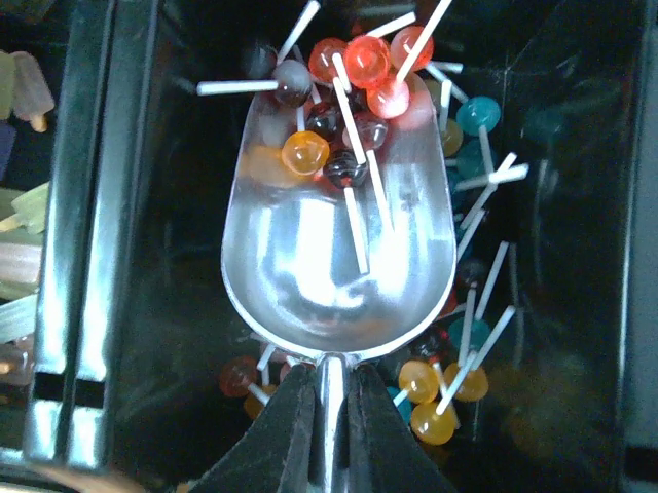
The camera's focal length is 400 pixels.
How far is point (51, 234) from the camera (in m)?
0.086
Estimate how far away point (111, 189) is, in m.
0.085
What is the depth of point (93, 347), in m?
0.083
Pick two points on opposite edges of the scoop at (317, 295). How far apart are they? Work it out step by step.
Actual size ≈ 5.0 cm
Edge pixels: (225, 283), (439, 311)
Size in the image = √((439 − 225)² + (311 − 283)²) = 216 px
